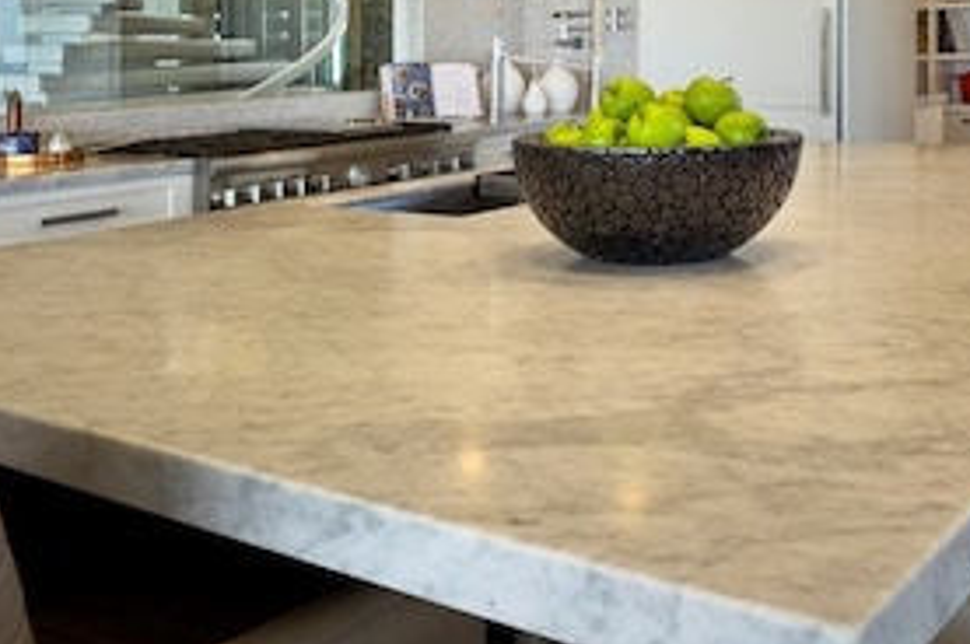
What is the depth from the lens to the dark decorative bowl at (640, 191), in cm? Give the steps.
Opposite edges: (516, 180), (798, 174)
Real span across the line of sight ≈ 33.6 cm
Apparent span = √((798 − 516)² + (180 − 174)²) = 282 px
Focal length ≈ 1280 px
Distance from the camera = focal length × real span / apparent span = 1280 × 33.6 / 282 = 152.5 cm
